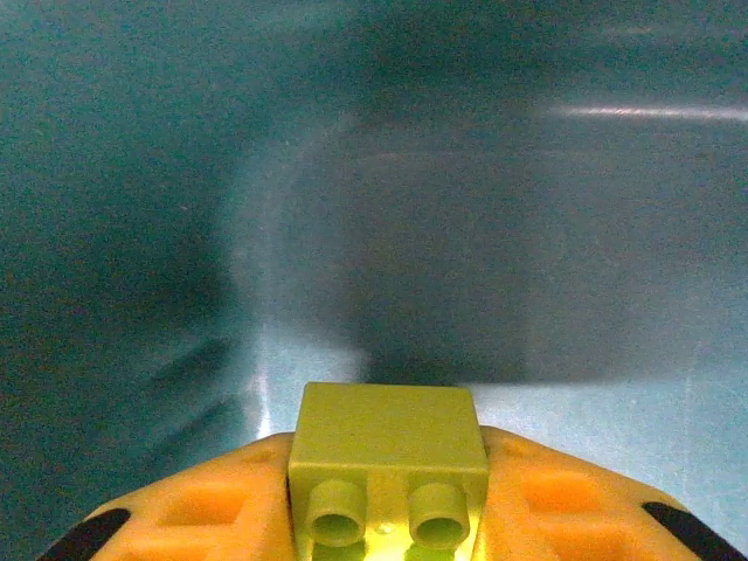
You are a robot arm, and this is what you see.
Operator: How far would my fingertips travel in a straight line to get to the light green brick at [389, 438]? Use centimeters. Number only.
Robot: 1.8
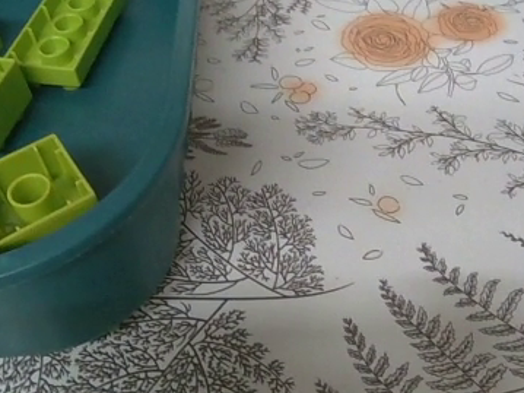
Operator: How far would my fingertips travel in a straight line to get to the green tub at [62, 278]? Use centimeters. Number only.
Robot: 5.8
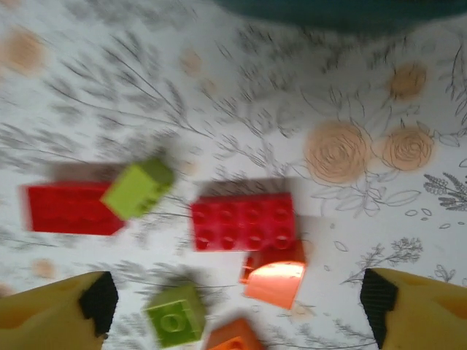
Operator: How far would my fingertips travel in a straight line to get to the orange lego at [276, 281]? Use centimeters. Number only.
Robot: 7.6
